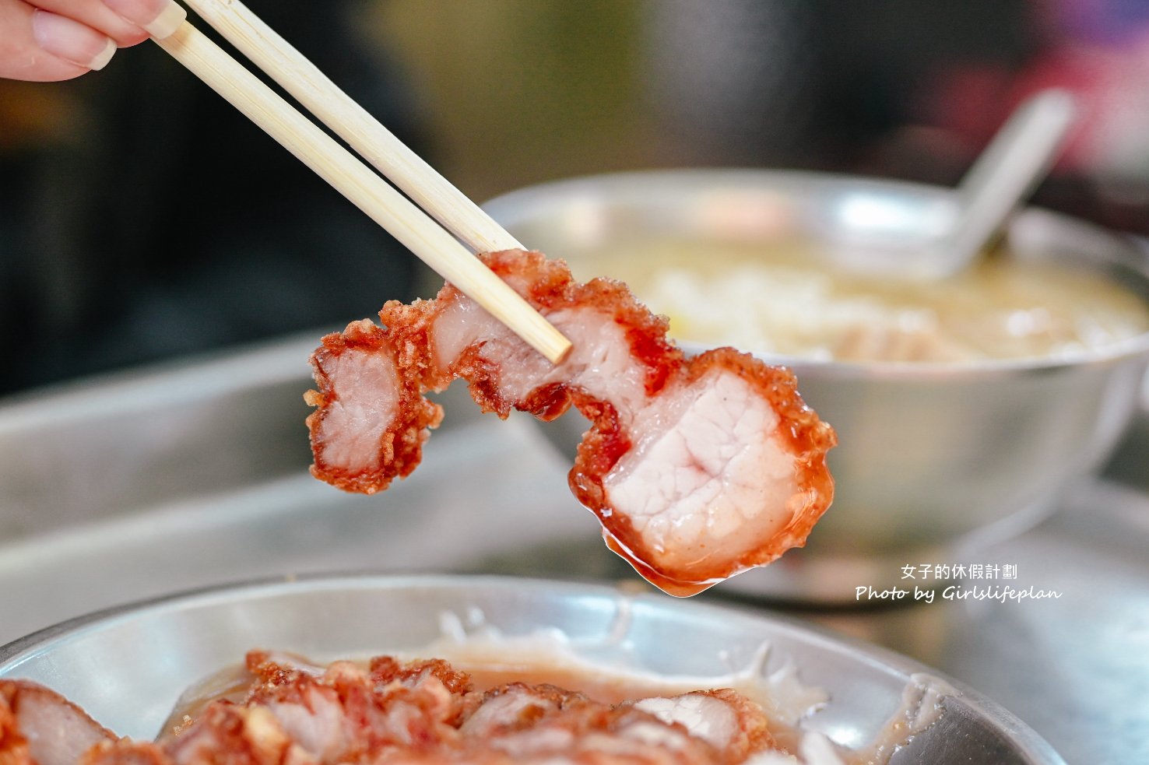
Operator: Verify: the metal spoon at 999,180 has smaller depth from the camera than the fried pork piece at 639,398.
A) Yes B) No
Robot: B
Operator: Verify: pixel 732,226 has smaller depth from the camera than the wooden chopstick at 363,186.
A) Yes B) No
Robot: B
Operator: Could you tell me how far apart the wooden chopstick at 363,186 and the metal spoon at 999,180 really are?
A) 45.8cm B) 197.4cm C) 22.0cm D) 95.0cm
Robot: C
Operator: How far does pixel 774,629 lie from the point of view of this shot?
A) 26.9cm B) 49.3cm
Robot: A
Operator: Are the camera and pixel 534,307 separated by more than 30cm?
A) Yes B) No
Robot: B
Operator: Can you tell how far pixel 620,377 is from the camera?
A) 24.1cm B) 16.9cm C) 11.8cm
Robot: A
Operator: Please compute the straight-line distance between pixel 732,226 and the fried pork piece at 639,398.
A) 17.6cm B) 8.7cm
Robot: A
